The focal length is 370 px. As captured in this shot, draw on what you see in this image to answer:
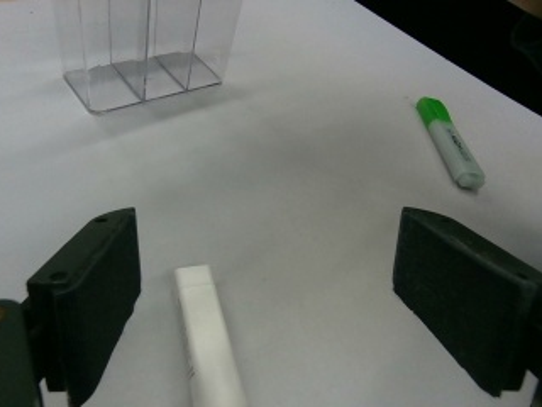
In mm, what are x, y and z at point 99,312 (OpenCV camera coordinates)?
(-35, 22, 71)

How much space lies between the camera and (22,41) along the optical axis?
29.8 cm

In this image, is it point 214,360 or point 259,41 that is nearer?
point 214,360

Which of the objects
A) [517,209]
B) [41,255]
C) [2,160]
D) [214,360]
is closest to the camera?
[214,360]

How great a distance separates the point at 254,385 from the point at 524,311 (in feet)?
0.469

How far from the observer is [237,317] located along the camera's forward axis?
0.659 ft

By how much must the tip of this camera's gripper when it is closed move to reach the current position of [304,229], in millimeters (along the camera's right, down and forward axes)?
(23, 10, 142)

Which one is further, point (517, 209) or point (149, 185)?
point (517, 209)

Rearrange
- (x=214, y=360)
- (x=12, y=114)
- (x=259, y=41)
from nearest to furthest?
(x=214, y=360) < (x=12, y=114) < (x=259, y=41)

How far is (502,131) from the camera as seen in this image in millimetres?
433

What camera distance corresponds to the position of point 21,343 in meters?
0.053

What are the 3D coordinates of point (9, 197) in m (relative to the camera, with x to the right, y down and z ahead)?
(-0.155, -0.004, 0.204)

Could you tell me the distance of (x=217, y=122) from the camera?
30.2 cm

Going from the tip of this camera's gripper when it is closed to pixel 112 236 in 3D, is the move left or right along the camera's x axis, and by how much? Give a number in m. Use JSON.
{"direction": "left", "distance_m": 0.035}

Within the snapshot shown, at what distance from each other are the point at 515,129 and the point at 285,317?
0.391 meters

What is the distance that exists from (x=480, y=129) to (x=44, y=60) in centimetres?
43.9

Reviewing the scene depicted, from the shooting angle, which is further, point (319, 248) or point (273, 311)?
point (319, 248)

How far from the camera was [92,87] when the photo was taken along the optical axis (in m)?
0.249

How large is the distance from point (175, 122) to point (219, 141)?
0.038m

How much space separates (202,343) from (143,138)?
0.164 meters

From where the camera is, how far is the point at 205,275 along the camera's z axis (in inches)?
7.45

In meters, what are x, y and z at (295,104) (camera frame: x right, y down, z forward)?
(0.023, -0.094, 0.353)

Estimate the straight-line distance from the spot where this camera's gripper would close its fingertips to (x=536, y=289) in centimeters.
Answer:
6.6

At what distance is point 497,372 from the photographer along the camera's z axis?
0.074 metres

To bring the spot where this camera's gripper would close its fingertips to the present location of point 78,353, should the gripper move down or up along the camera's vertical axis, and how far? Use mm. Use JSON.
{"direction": "down", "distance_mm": 20}

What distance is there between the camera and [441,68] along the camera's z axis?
0.505 meters

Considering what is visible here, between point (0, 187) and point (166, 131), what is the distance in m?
0.118
